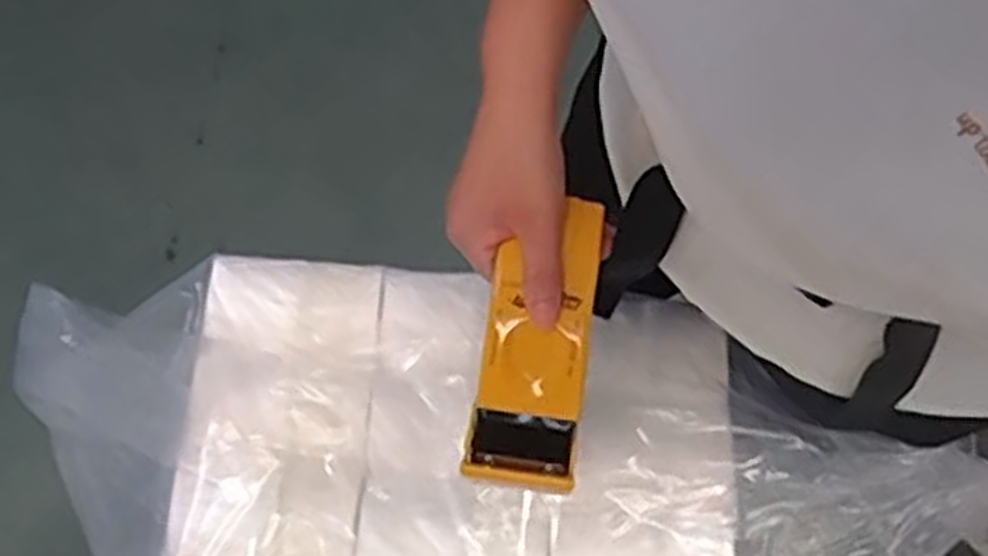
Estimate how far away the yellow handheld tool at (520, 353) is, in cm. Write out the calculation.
Opposite edges: (568, 198), (535, 490)
Physical size parallel to the image plane ≈ 16.2 cm
Size in the image = √((568 - 535)² + (490 - 198)²) = 294 px
Focal length ≈ 1000 px
Distance = focal length × physical size / size in the image = 1000 × 16.2 / 294 = 55.1 cm
